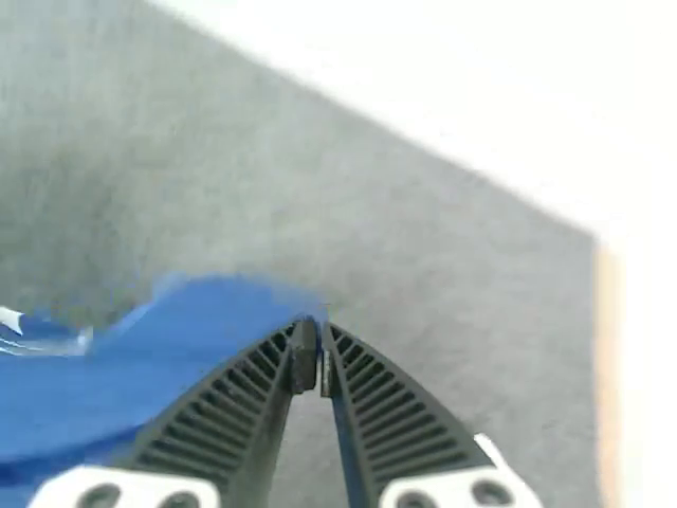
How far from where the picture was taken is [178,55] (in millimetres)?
423

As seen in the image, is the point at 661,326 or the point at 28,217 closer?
the point at 28,217

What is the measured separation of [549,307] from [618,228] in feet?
0.44

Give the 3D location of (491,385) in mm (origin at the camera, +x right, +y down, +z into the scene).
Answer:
(138, 126, 461)

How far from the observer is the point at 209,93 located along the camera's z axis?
426 mm

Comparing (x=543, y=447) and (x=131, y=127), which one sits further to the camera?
(x=543, y=447)

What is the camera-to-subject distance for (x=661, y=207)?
20.42 inches

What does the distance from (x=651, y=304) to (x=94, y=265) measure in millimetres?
564

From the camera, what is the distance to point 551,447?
0.47 metres

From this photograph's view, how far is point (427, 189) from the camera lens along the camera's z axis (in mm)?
503

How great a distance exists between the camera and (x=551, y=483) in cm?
45.8

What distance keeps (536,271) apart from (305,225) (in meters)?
0.28

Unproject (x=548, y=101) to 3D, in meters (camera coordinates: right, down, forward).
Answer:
(0.183, -0.141, 0.439)

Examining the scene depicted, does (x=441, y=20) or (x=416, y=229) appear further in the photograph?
(x=416, y=229)

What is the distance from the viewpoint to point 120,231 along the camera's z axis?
358mm

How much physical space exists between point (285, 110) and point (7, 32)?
225 millimetres

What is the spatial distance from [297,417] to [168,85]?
0.30 m

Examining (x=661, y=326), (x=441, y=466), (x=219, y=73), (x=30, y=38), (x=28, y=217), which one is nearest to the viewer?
(x=441, y=466)

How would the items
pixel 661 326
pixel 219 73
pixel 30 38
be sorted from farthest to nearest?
pixel 661 326 → pixel 219 73 → pixel 30 38

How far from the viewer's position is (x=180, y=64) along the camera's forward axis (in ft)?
1.38

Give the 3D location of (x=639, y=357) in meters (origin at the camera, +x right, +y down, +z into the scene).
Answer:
(0.323, 0.114, 0.532)

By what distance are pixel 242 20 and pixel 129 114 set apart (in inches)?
5.35

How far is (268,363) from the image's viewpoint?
11.1 cm
